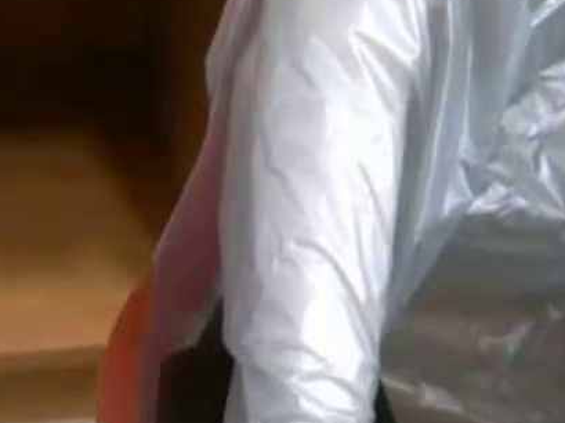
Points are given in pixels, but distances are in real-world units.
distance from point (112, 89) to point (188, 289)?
19 inches
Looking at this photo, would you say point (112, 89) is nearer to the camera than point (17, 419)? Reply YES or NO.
NO
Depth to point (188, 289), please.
6 inches
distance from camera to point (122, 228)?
20 inches
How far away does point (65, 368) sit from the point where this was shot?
17 inches
